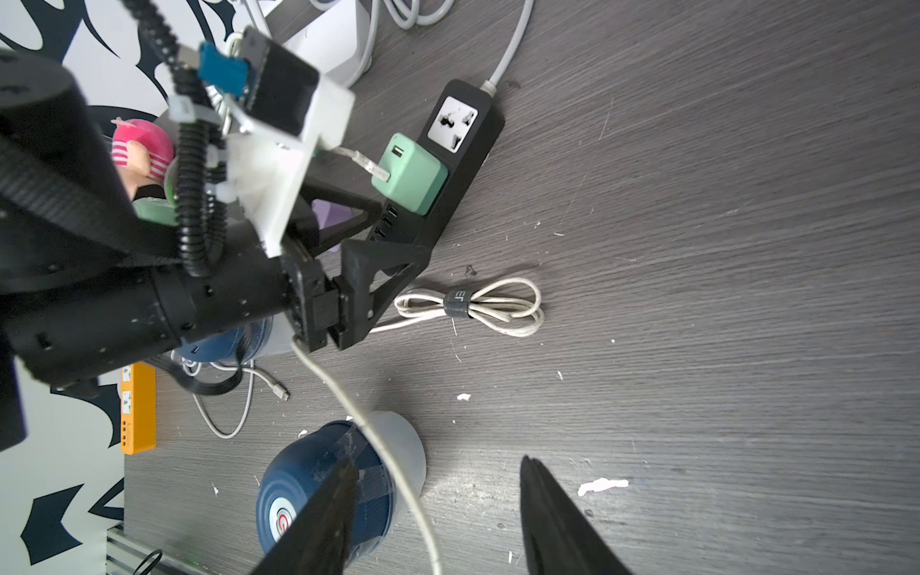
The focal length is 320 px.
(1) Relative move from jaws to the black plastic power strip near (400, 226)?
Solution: 1.5 inches left, then 0.5 inches up, then 7.7 inches forward
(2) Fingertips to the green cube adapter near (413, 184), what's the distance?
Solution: 7.3 inches
